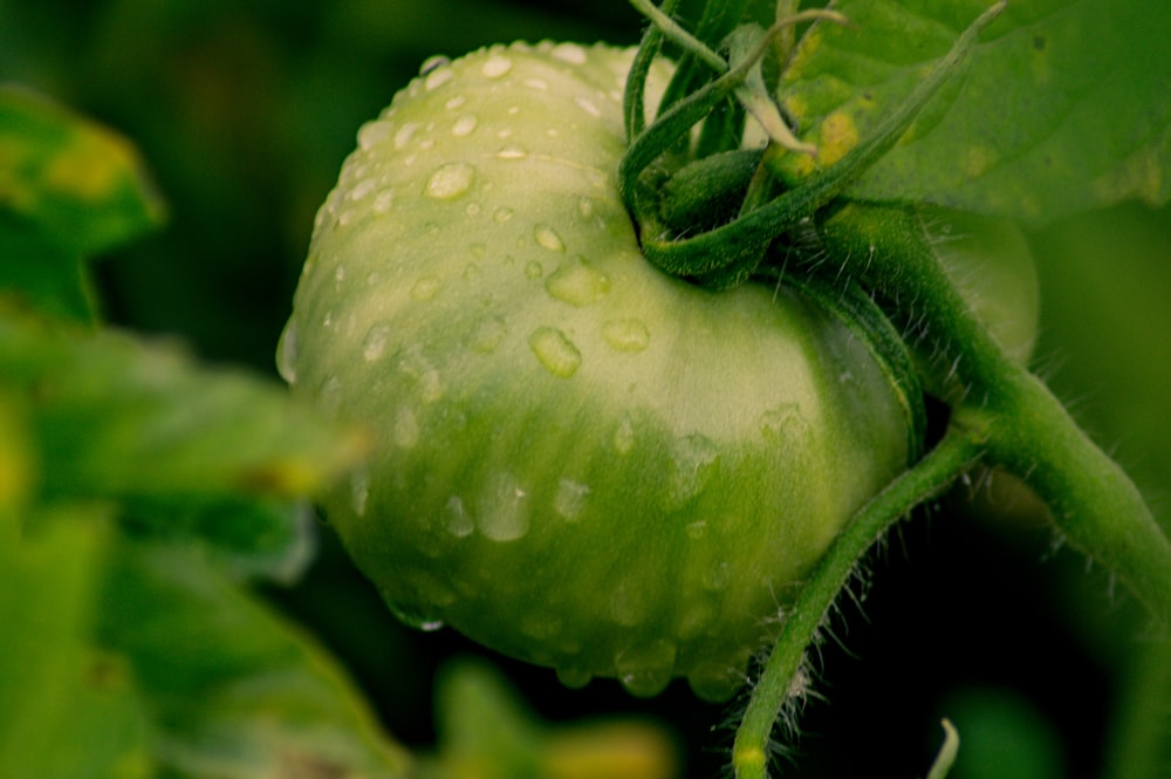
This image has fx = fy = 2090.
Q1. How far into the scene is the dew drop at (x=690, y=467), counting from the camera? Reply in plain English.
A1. The dew drop at (x=690, y=467) appears at a camera distance of 200 mm.

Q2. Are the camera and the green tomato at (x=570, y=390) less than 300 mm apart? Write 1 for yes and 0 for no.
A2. 1

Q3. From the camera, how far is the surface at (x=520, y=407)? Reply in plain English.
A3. The camera depth at the surface at (x=520, y=407) is 197 mm.

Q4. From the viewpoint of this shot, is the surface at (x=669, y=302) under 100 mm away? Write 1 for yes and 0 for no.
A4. 0

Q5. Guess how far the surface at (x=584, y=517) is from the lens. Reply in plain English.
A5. The picture puts the surface at (x=584, y=517) at a depth of 199 mm.

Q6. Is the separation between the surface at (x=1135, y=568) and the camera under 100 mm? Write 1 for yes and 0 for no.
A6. 0

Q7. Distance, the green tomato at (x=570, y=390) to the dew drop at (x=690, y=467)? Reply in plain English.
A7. A string stretched from the green tomato at (x=570, y=390) to the dew drop at (x=690, y=467) would measure 14 mm.

